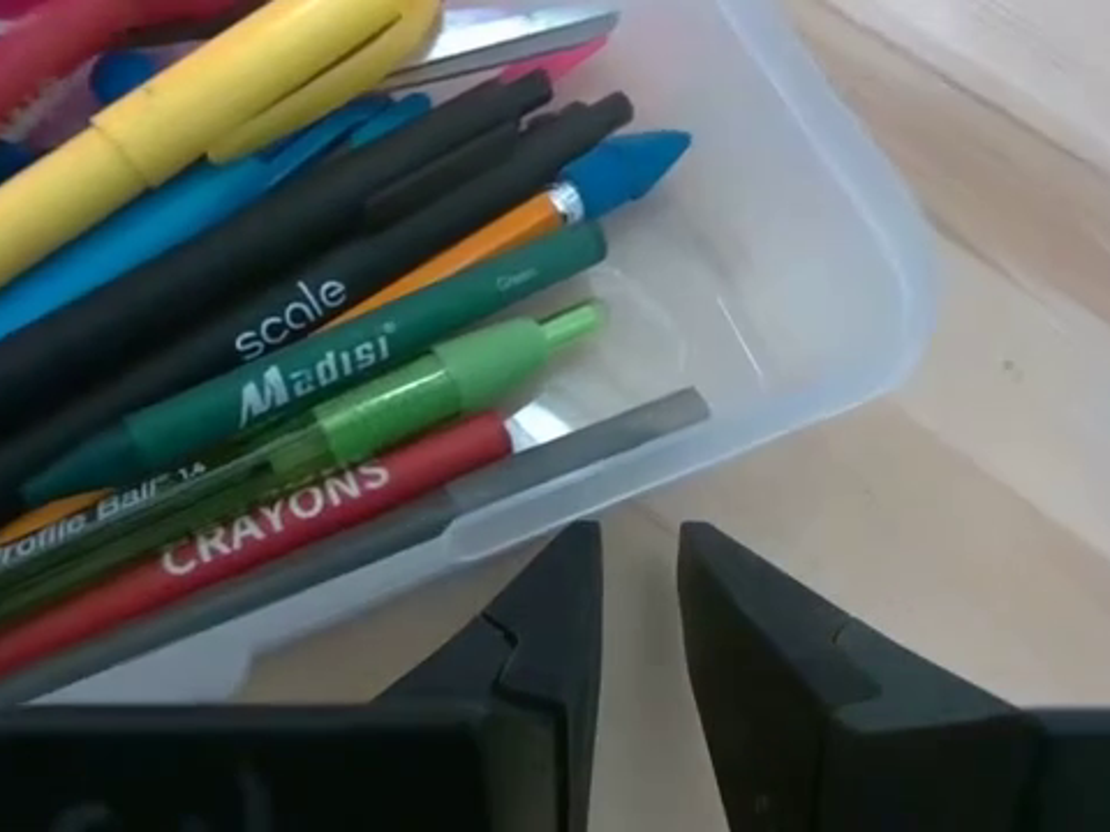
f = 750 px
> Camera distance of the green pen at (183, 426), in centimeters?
about 10.0 centimeters
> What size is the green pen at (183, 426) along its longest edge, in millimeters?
about 89 millimeters
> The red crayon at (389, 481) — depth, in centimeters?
about 10.8 centimeters
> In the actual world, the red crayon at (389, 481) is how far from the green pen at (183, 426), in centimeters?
about 2.8 centimeters
